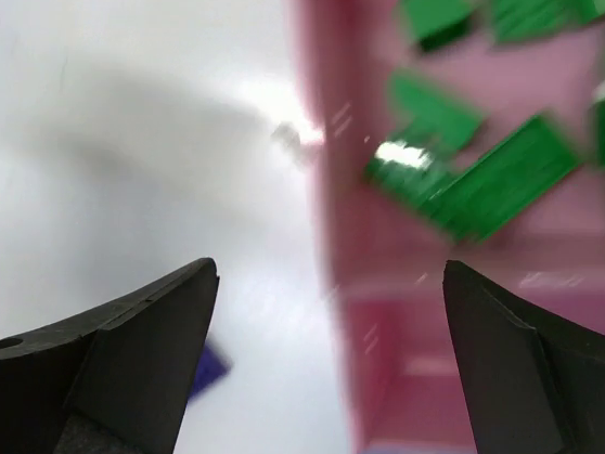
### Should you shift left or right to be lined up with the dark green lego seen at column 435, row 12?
right

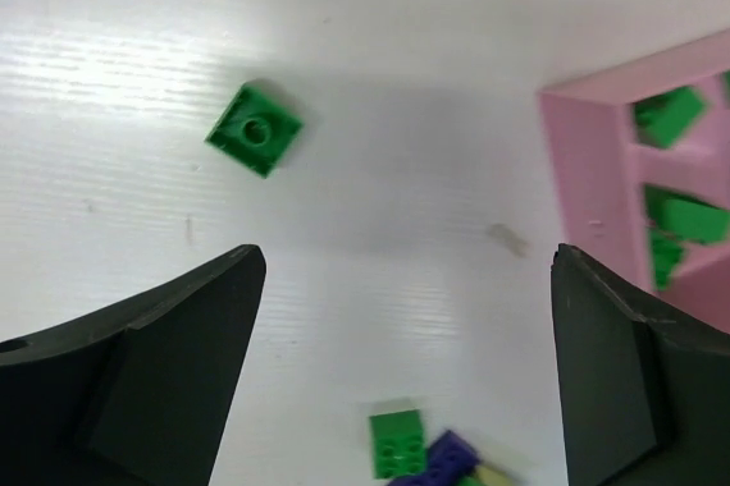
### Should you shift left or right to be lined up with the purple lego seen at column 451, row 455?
right

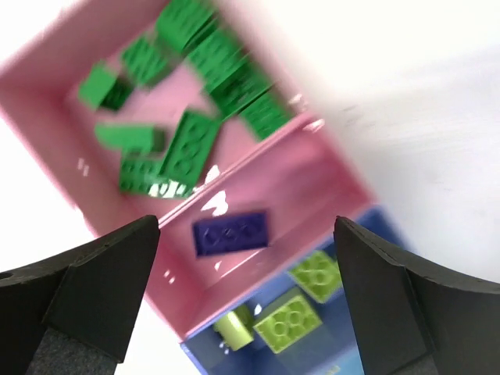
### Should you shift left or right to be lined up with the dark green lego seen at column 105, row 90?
left

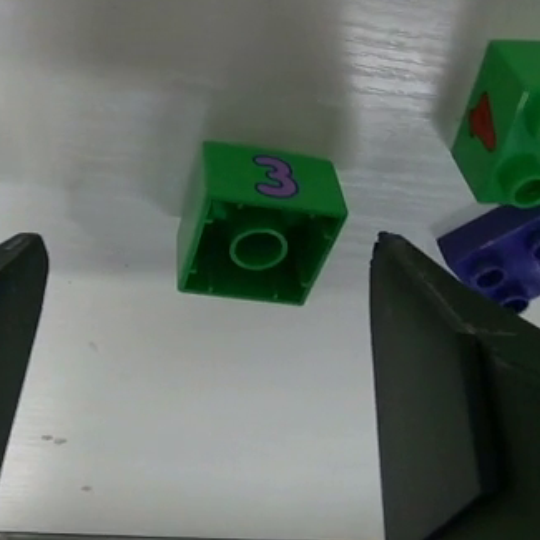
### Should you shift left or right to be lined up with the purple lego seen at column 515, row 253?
right

